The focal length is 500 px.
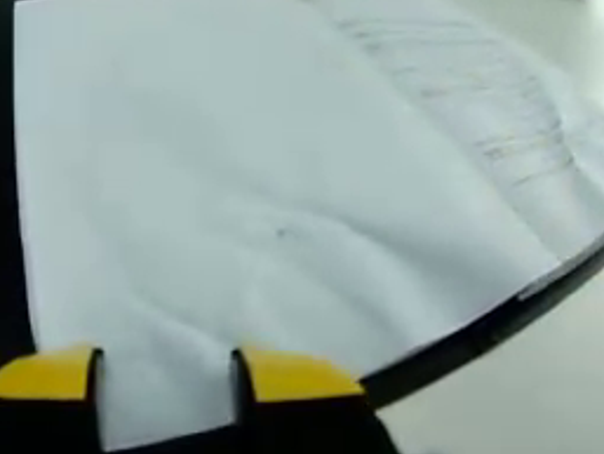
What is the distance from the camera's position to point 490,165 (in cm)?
21.9

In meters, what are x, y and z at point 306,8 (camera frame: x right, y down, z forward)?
(0.008, -0.144, 0.309)

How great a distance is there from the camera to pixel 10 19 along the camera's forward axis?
0.243m

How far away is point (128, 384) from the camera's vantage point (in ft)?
0.394

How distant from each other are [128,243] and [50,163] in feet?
0.165

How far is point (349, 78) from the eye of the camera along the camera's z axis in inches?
9.82

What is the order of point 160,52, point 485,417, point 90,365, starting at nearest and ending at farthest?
1. point 90,365
2. point 485,417
3. point 160,52

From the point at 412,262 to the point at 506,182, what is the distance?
0.245 ft

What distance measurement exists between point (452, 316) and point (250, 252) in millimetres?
71

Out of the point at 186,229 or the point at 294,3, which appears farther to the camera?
the point at 294,3

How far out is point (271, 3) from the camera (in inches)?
12.09

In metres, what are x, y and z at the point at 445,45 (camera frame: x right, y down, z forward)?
(0.103, -0.116, 0.313)

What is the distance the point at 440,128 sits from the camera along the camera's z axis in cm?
23.3

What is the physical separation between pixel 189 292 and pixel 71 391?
0.061 m

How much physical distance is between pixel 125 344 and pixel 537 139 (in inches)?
8.84

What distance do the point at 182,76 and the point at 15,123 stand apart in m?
0.085

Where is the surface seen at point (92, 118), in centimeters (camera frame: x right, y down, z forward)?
(-8.7, -4.4, 19.0)

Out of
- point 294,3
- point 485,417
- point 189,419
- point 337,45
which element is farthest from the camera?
point 294,3

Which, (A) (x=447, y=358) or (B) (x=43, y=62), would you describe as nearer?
(A) (x=447, y=358)

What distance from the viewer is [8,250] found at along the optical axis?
0.450ft

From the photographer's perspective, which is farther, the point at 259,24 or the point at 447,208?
the point at 259,24

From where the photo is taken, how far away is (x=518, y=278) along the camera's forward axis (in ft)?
0.572

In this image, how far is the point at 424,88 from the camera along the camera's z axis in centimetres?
25.9
